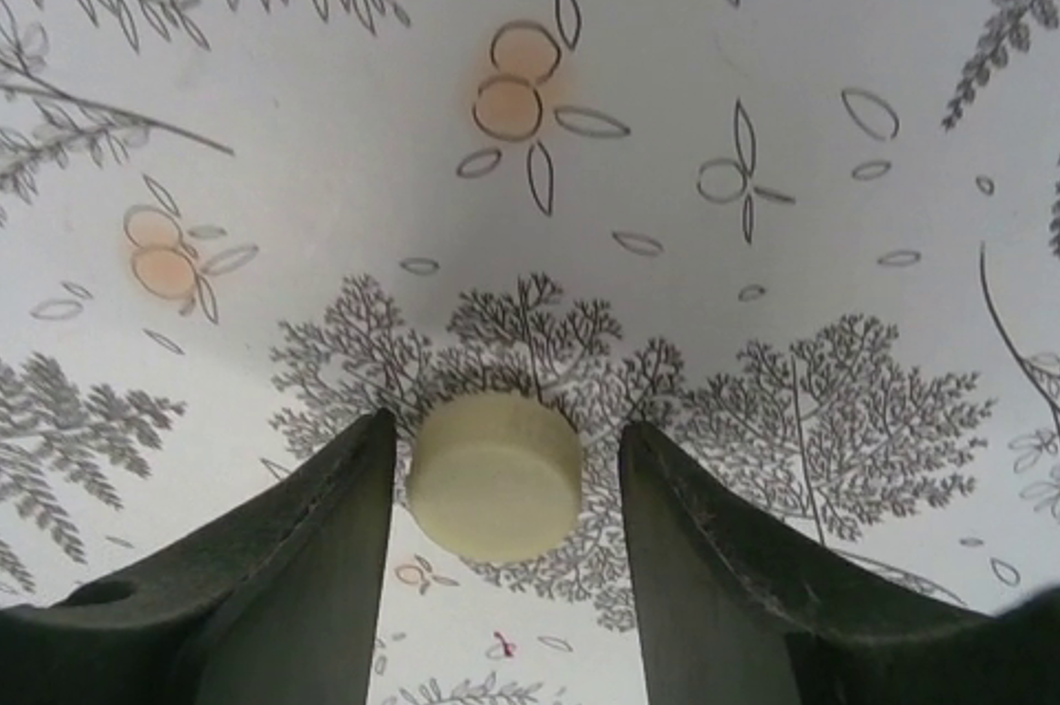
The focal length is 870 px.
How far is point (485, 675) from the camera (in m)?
0.192
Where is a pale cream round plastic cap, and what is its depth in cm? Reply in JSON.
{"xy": [494, 476], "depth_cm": 14.2}
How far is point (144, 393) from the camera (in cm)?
15.2
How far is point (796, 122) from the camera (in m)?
0.116
